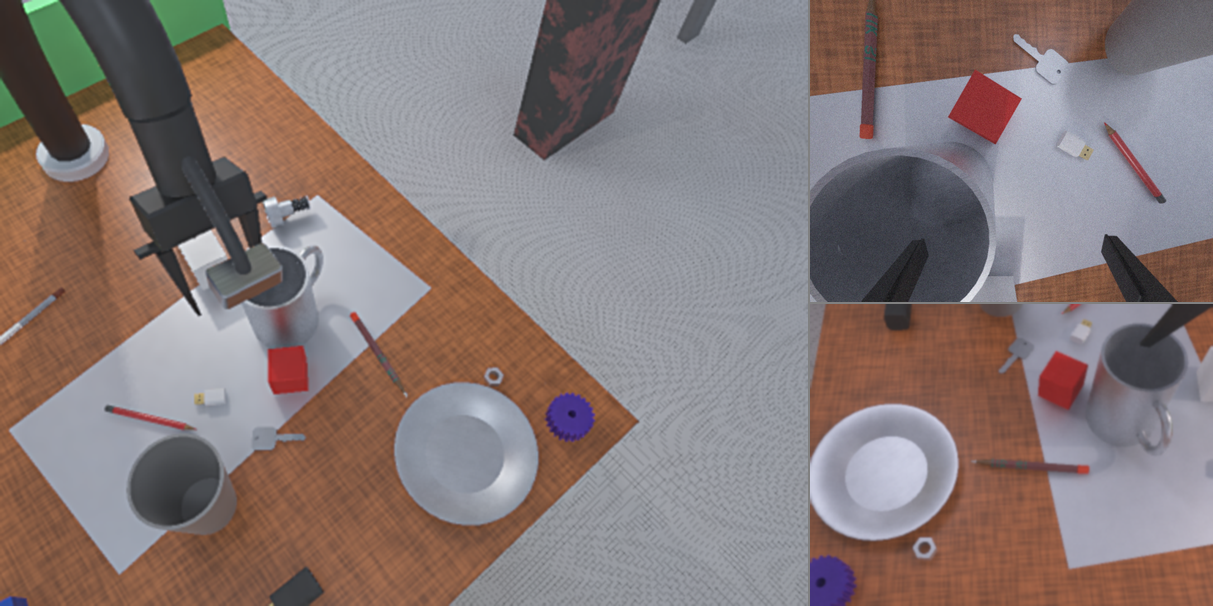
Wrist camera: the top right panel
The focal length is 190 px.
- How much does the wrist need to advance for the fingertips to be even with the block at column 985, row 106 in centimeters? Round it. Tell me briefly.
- Roughly 9 cm.
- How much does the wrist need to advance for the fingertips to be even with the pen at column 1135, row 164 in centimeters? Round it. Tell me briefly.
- Roughly 12 cm.
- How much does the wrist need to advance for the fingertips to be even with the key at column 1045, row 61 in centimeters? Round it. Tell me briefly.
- Roughly 14 cm.
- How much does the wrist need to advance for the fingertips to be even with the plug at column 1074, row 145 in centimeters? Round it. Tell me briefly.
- Roughly 11 cm.
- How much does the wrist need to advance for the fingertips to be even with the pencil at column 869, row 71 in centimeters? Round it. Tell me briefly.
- Roughly 12 cm.
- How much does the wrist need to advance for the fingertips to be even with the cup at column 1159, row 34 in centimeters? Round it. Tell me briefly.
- Roughly 9 cm.
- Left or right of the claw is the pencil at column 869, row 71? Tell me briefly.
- My answer: left.
